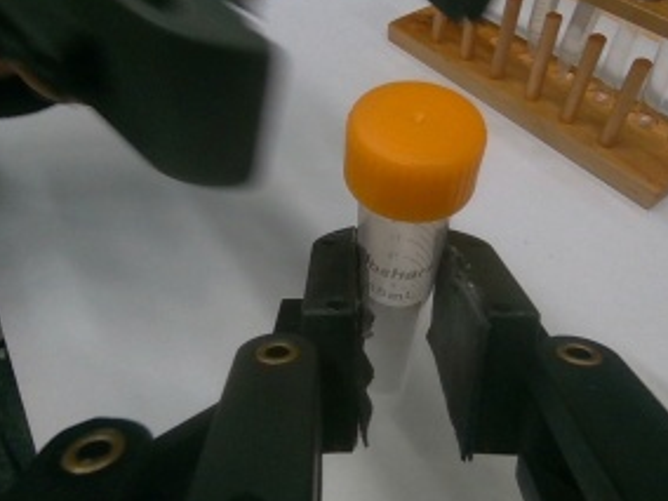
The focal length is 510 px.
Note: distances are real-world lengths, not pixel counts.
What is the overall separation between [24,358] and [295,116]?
21.9cm

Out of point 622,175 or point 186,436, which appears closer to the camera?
point 186,436

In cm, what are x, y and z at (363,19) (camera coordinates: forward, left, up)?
(43.3, -2.5, 19.7)

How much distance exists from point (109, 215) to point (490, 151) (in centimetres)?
24.0

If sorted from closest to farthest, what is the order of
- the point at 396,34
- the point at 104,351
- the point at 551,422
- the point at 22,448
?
1. the point at 551,422
2. the point at 104,351
3. the point at 22,448
4. the point at 396,34

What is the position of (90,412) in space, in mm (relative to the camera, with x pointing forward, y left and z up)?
(233, 109, -73)

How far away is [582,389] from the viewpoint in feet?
0.205

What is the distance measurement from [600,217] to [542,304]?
0.251ft

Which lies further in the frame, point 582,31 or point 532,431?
point 582,31

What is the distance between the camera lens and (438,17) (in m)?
0.372

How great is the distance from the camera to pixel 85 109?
36.8 centimetres

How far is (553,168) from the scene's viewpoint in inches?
12.54

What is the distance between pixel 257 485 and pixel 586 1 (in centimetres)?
33.9

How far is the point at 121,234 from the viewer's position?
0.973 feet

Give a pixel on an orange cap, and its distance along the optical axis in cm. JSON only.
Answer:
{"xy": [412, 135], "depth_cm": 6.0}

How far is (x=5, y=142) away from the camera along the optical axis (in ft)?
1.149

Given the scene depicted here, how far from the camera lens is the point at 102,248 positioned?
0.953 ft

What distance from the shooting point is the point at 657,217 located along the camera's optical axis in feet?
0.957
